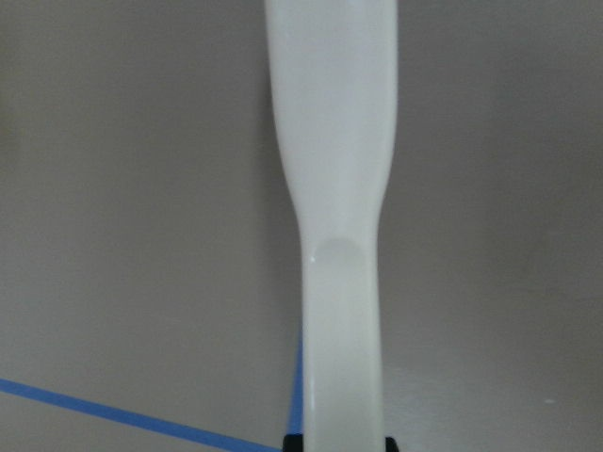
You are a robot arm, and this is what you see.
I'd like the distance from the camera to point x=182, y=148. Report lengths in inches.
The depth of point x=182, y=148 is 10.8 inches.
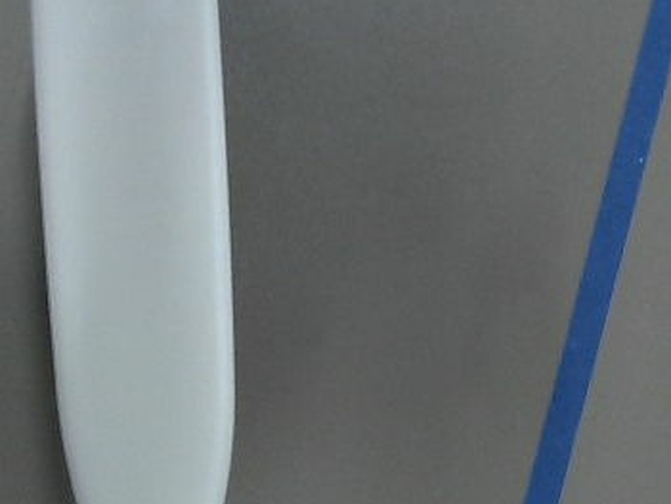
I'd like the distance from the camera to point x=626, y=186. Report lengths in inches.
The depth of point x=626, y=186 is 10.3 inches.
